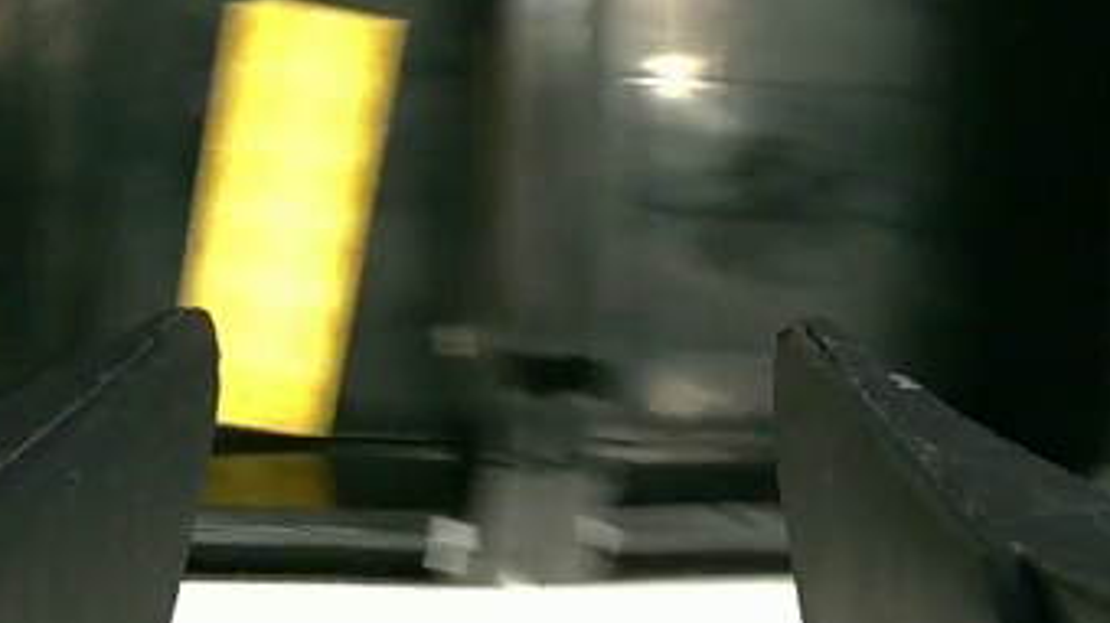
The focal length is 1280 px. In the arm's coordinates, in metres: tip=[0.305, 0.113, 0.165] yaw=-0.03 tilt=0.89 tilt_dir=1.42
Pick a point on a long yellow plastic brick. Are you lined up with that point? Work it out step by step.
Long yellow plastic brick: pixel (301, 76)
Where the gripper would land if it went straight down: (416, 270)
Error right in the picture ~ -0.026 m
Error up in the picture ~ 0.043 m
Picture right, in the arm's axes = (cos(yaw), sin(yaw)) = (cos(-0.03), sin(-0.03)) = (1.000, -0.030)
Picture up, in the arm's axes = (-sin(yaw), cos(yaw)) = (0.030, 1.000)
Move = error right * picture right + error up * picture up = -0.026 * (1.000, -0.030) + 0.043 * (0.030, 1.000) = (-0.025, 0.044) m
New position = tip + move = (0.305, 0.113) + (-0.025, 0.044) = (0.280, 0.157) m
Length of the move = sqrt((-0.025)**2 + 0.044**2) = 0.051 m
Lined up (within 0.02 m)? 0.051 >= 0.02, so no
